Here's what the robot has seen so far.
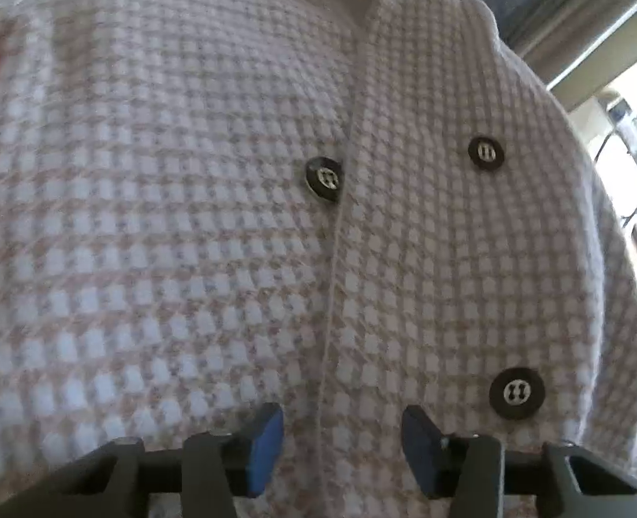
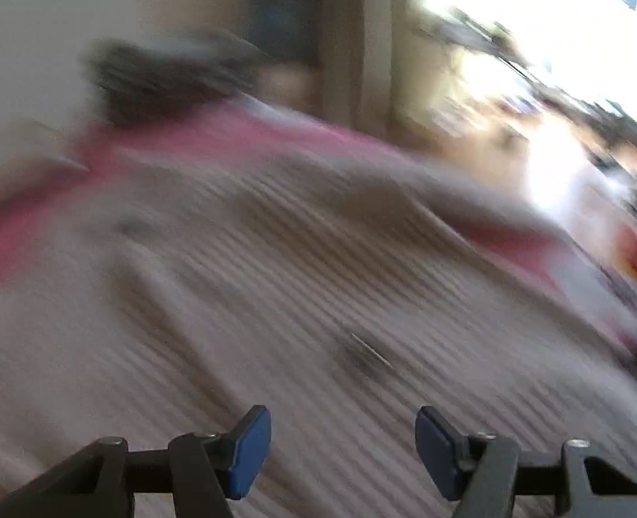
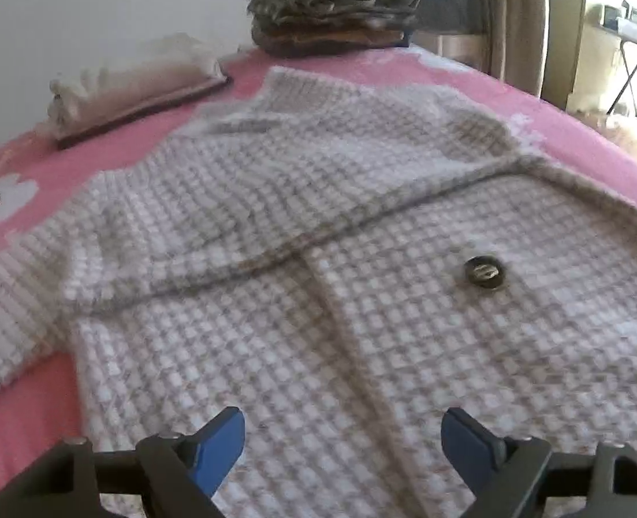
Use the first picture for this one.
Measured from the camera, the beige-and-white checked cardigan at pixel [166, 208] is 164 mm away.
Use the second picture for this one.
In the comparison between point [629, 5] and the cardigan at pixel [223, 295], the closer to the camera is the cardigan at pixel [223, 295].
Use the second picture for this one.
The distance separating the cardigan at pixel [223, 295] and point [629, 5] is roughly 3155 mm.
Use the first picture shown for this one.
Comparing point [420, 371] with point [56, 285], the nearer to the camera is point [56, 285].
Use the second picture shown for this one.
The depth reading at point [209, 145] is 619 mm.
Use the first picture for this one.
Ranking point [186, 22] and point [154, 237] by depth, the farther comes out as point [186, 22].
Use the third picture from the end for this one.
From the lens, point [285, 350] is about 170 mm away.
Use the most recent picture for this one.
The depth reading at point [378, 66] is 631 mm.
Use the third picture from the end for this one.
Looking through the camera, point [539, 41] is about 1361 mm away.
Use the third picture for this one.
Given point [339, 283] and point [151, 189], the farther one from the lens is point [151, 189].
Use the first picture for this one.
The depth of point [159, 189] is 166 mm.
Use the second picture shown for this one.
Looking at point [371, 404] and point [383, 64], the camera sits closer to point [371, 404].
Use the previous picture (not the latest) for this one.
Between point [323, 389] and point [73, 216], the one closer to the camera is point [323, 389].
